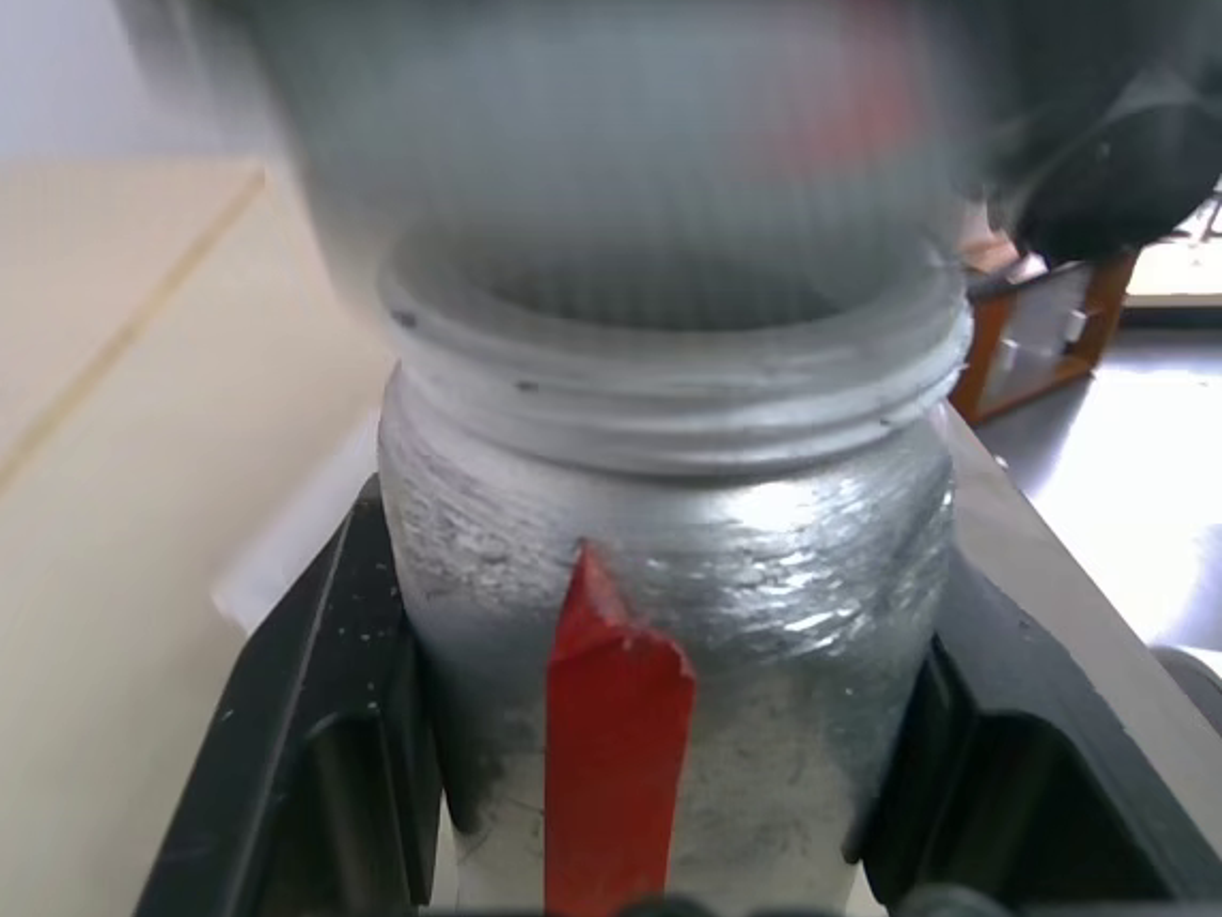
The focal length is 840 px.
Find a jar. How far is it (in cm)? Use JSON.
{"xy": [597, 441], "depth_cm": 5.2}
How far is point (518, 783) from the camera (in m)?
0.065
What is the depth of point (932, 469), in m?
0.058
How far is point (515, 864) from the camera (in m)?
0.070
